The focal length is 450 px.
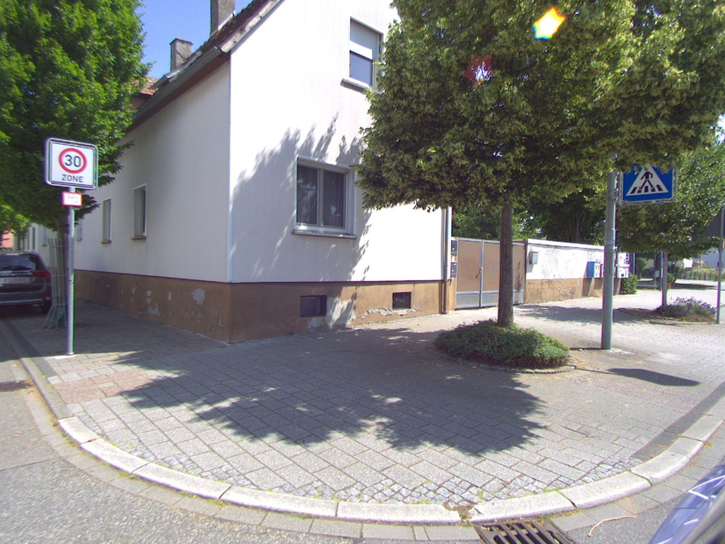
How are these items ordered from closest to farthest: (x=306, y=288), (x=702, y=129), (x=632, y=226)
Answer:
(x=702, y=129) → (x=306, y=288) → (x=632, y=226)

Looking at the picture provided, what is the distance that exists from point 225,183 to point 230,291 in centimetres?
172

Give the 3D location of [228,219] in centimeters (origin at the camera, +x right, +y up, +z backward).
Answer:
(-219, 82, -728)

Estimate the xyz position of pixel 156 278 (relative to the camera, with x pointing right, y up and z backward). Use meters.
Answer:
(-4.64, -0.13, -9.95)

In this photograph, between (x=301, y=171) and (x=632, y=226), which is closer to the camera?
(x=301, y=171)

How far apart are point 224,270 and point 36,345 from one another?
135 inches

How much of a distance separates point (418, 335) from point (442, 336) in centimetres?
104

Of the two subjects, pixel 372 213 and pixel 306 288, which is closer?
pixel 306 288

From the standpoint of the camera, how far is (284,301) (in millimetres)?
8035

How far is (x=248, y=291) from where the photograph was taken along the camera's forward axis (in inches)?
296

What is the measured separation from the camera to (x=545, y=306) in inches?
534

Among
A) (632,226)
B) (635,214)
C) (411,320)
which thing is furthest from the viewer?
(632,226)

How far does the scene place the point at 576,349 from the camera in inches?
310

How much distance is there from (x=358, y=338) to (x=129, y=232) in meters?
7.20

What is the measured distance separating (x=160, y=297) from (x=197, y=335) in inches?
96.6

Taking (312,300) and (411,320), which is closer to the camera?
(312,300)

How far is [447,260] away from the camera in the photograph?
1117 centimetres

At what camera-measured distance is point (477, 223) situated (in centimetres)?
1610

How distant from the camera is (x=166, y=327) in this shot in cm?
885

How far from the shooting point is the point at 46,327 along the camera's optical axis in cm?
906

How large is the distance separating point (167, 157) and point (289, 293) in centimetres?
408

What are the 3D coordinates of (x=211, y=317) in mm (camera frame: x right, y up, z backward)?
(-2674, -772, -7851)

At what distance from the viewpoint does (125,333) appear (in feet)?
27.5
